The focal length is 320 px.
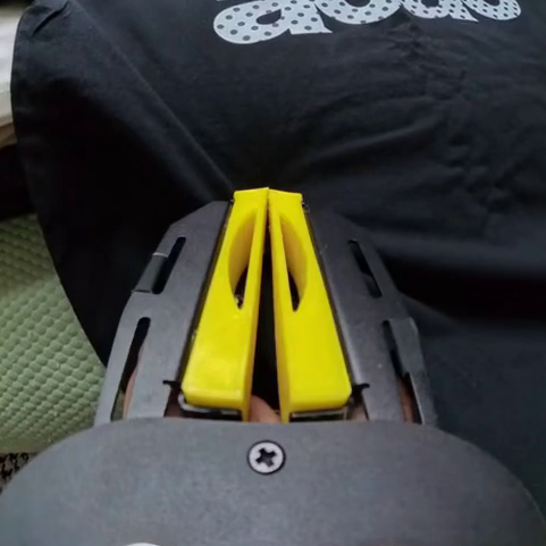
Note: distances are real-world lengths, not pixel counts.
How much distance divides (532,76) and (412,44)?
115 millimetres

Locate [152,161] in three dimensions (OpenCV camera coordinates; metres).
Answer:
(-0.058, -0.052, 0.139)

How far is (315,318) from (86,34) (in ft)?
0.60

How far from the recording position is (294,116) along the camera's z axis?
6.68 inches

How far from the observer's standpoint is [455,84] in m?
0.17

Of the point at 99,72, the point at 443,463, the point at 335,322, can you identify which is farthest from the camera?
the point at 99,72

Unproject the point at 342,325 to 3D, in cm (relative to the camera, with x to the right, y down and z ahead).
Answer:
(1.7, 1.3, 7.9)

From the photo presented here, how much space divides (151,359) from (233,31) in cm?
21.4

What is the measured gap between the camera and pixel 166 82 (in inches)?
6.71

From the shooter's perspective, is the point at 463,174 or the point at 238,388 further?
the point at 463,174

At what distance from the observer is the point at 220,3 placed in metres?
0.18

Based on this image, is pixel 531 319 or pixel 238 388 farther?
pixel 531 319

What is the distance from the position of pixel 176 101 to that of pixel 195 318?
15.0cm

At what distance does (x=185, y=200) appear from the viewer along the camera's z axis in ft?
0.48

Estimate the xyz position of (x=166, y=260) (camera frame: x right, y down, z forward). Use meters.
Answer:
(-0.031, -0.003, 0.091)

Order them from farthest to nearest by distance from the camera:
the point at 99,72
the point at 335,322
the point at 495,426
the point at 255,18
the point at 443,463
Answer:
1. the point at 255,18
2. the point at 495,426
3. the point at 99,72
4. the point at 335,322
5. the point at 443,463

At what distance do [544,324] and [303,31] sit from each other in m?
0.26

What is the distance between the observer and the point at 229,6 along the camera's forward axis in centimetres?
18.0

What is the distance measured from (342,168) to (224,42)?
0.12 meters

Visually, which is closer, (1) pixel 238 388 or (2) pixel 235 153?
(1) pixel 238 388

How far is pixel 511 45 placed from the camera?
180 millimetres

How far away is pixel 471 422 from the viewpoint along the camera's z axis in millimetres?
154

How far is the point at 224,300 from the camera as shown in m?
0.08
